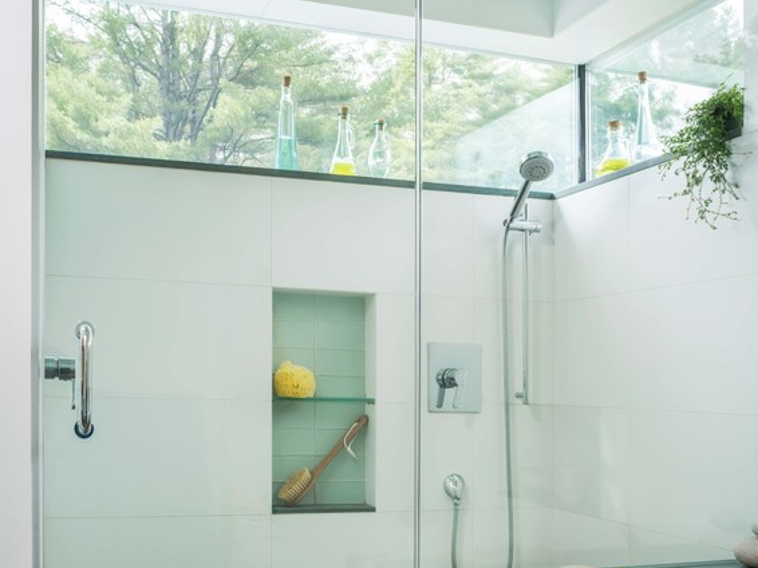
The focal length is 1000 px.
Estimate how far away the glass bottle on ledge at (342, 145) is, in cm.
210.7
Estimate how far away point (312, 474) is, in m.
2.047
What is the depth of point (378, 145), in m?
2.131
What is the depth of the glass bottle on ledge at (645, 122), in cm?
240.0
